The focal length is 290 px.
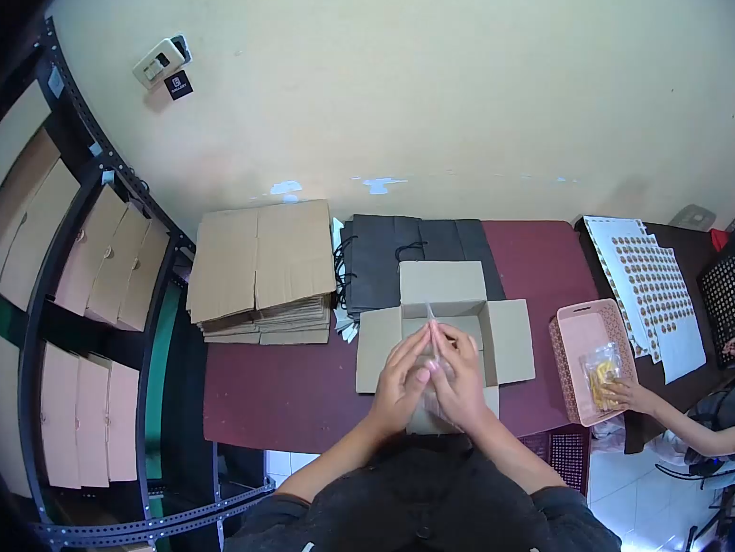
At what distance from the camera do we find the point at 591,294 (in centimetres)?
67.7

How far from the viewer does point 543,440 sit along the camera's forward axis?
1.059m

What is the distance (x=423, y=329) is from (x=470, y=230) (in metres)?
0.554

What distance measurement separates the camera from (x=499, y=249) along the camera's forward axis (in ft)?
2.684

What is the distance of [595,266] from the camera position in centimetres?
72.6

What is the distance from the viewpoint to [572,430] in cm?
97.9

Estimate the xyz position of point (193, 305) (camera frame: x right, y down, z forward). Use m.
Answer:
(-0.465, 0.074, 0.668)

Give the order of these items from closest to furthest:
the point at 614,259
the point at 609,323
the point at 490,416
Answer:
the point at 490,416
the point at 609,323
the point at 614,259

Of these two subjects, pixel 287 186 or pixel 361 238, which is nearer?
pixel 287 186

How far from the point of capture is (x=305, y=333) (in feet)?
2.393

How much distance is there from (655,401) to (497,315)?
0.483m

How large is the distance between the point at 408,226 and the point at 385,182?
17.6 centimetres

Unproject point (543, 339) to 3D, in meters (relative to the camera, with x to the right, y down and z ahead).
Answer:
(0.464, 0.171, 0.657)

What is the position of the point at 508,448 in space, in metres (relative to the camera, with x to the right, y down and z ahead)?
(0.179, 0.231, 0.301)

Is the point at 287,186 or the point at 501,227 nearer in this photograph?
the point at 287,186

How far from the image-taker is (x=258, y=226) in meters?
0.750

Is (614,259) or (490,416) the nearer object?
(490,416)

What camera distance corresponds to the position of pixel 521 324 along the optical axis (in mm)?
592

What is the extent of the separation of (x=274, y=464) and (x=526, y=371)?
1.333m

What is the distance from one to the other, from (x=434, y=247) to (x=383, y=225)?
0.540 ft

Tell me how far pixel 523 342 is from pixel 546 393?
0.173 metres

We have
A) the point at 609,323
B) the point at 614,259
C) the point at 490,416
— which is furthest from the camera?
the point at 614,259

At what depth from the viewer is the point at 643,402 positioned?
0.391 m
